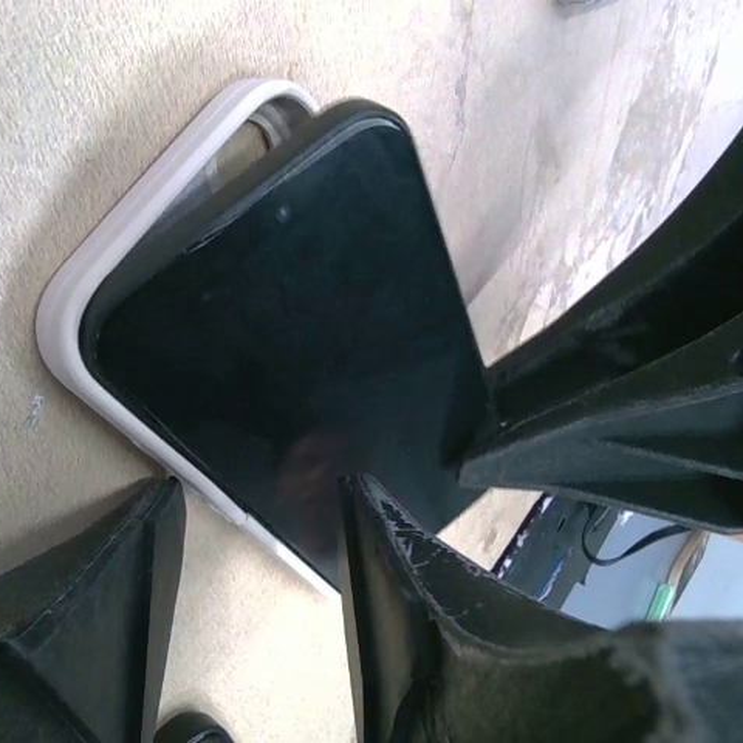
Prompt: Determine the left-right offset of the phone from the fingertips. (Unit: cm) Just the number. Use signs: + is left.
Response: -0.4

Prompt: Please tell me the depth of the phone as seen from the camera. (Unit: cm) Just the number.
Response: 13.5

